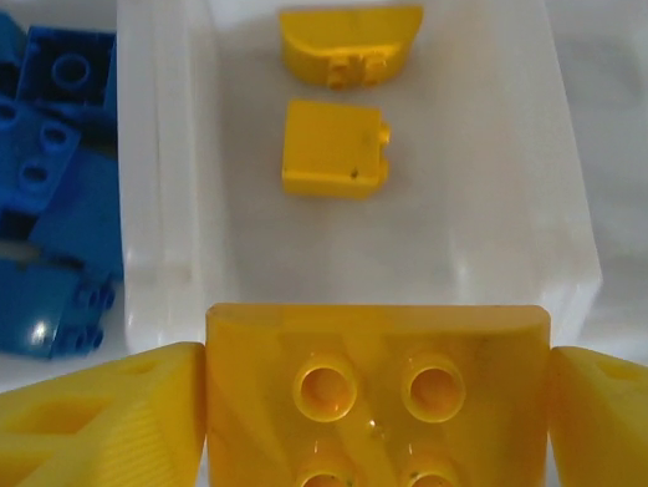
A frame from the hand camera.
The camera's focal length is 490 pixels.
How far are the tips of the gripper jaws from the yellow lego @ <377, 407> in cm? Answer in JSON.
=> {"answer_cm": 1.7}
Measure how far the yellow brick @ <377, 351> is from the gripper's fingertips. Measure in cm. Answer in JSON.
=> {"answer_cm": 1.9}
